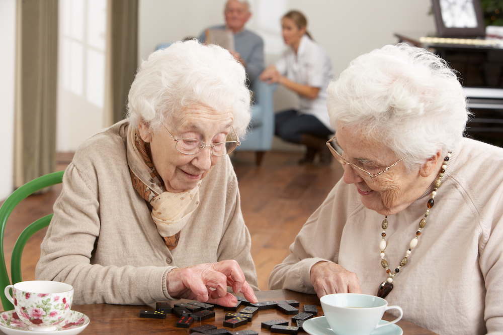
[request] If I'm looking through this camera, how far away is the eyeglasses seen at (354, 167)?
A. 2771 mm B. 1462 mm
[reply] B. 1462 mm
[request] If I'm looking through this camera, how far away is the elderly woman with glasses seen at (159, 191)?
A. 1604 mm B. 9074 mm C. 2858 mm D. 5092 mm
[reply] A. 1604 mm
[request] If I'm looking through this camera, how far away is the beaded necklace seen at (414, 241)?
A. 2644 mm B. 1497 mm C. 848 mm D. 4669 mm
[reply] B. 1497 mm
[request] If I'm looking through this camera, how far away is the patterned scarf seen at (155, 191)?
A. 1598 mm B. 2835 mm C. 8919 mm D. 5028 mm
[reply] A. 1598 mm
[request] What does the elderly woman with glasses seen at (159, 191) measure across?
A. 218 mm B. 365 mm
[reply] B. 365 mm
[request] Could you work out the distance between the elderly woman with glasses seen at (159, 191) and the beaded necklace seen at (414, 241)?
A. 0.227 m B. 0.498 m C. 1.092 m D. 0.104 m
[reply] B. 0.498 m
